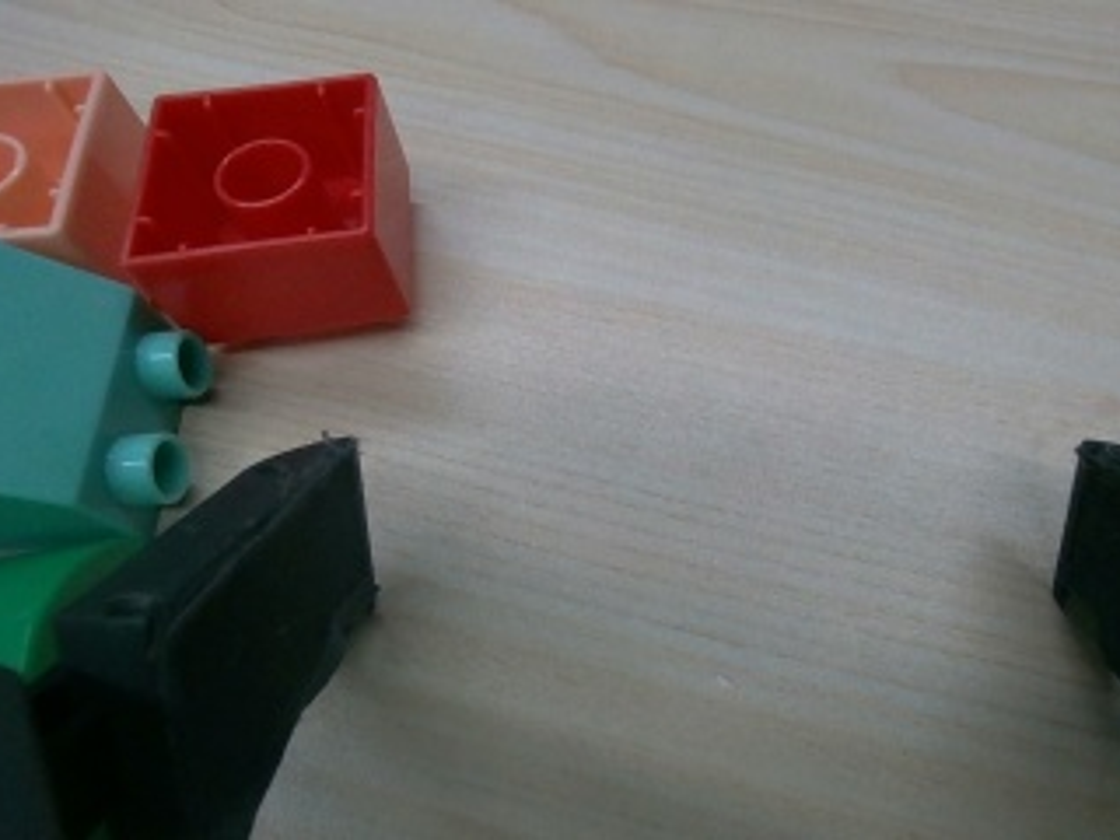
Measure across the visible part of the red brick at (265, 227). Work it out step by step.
Real size: about 3.6 cm
Opposite edges: (250, 89), (278, 340)
Size in the image = sqrt((278 - 250)^2 + (340 - 89)^2) = 253 px
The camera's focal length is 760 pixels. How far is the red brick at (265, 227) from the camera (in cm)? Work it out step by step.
Distance from the camera = focal length * real size / size in the image = 760 * 3.6 / 253 = 10.8 cm
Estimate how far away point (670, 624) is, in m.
0.097
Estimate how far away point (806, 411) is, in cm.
11.1
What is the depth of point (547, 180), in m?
0.132
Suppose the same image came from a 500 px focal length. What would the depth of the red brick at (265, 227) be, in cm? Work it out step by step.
Distance from the camera = focal length * real size / size in the image = 500 * 3.6 / 253 = 7.1 cm
